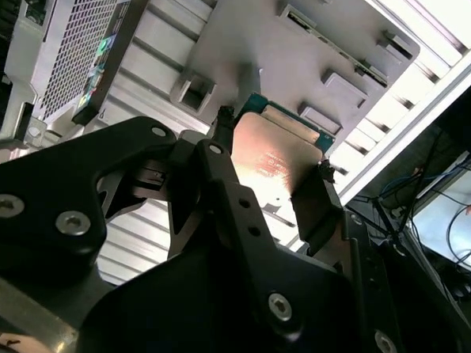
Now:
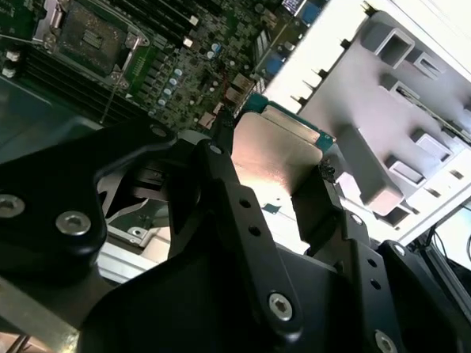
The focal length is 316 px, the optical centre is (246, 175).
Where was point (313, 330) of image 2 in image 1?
on the gripper
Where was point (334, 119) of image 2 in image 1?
[233, 58]
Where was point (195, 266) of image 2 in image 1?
on the gripper
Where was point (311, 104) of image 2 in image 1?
[204, 40]
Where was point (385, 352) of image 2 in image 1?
on the gripper
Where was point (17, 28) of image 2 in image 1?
out of view
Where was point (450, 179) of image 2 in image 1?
[376, 132]
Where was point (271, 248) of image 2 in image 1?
on the gripper
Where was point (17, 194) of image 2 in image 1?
on the gripper
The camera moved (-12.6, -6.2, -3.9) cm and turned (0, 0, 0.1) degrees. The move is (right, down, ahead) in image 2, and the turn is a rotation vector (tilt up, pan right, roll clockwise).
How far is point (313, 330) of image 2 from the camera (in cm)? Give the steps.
Match in image 1: it moves with the camera, so can't triangulate
Depth by eye ≈ 6.8 cm
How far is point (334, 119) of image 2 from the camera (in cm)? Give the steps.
Match in image 1: (233, 58)
Lens distortion: small
With the camera's turn undone = (233, 58) rotated by (0, 0, -0.1) degrees = (233, 58)
Shift in x = 233 - 334 = -101 px
Pixels from centre = 233 - 246 = -13 px
Depth = (focal length * move right - pixels from centre * move ahead) / shift = (316 * (-12.6) - (-13) * (-3.9)) / (-101) = (-3981.6 - 50.7) / (-101) = -4032.3 / (-101) = 39.9 cm
